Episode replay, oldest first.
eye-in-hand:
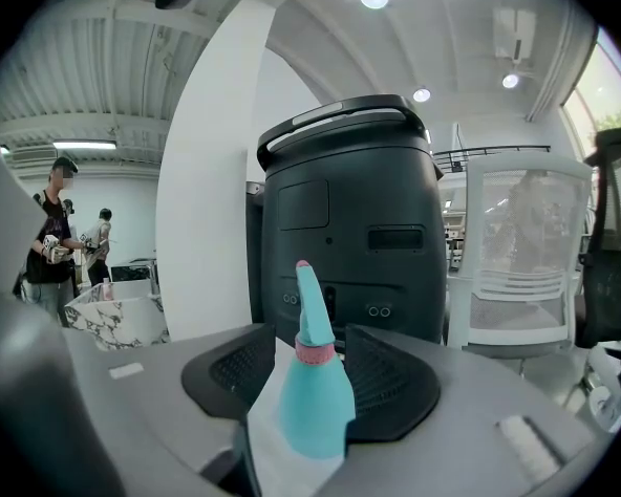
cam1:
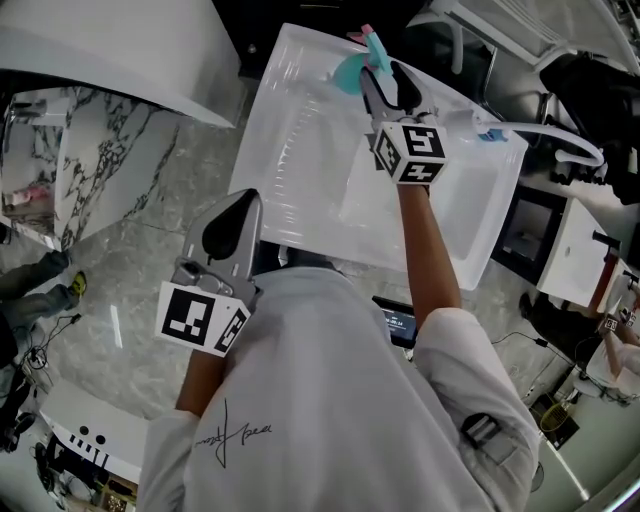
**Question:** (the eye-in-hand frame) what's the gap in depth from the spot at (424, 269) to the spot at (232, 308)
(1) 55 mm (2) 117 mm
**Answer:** (2) 117 mm

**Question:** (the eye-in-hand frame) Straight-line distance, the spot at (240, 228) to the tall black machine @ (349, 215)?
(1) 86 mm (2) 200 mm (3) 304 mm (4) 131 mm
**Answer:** (3) 304 mm

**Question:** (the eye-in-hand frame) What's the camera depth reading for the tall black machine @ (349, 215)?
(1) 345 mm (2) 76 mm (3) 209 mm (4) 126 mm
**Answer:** (1) 345 mm

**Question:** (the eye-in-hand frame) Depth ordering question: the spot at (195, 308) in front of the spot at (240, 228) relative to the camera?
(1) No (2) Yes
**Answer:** (2) Yes

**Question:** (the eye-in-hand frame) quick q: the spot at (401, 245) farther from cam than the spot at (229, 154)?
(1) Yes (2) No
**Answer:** (2) No

